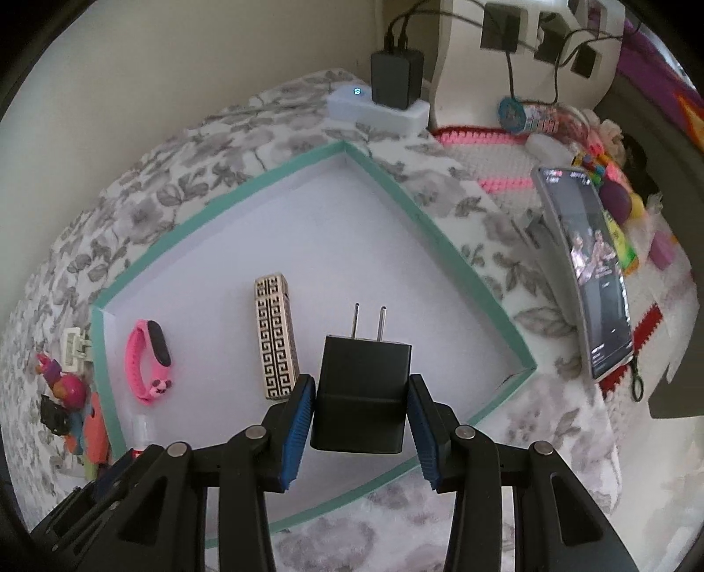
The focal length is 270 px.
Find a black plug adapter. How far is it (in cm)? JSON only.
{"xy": [362, 395], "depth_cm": 10.7}
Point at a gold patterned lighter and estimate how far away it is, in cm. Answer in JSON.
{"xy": [274, 334], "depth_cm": 16.0}
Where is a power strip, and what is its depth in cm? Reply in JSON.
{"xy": [379, 109], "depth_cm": 22.8}
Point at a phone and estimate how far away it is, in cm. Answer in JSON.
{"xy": [585, 273], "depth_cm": 13.5}
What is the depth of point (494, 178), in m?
0.234
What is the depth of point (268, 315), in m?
0.164
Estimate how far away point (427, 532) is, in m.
0.125
